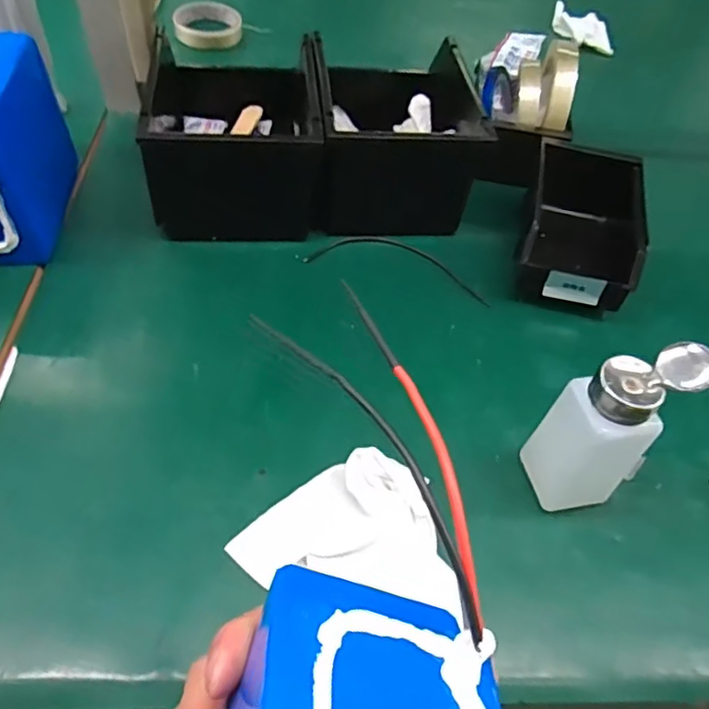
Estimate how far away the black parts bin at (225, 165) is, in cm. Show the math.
Edges: (162, 33), (162, 232)
Real size ≈ 20.5 cm
Size in the image = 232 - 33 = 199 px
Focal length ≈ 590 px
Depth = focal length * real size / size in the image = 590 * 20.5 / 199 = 60.8 cm
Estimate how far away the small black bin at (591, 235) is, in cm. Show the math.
Edges: (601, 151), (571, 304)
Real size ≈ 15.6 cm
Size in the image = sqrt((601 - 571)^2 + (304 - 151)^2) = 156 px
Depth = focal length * real size / size in the image = 590 * 15.6 / 156 = 59.0 cm
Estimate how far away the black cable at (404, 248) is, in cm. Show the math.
Edges: (303, 258), (487, 303)
Real size ≈ 19.1 cm
Size in the image = sqrt((487 - 303)^2 + (303 - 258)^2) = 189 px
Depth = focal length * real size / size in the image = 590 * 19.1 / 189 = 59.6 cm
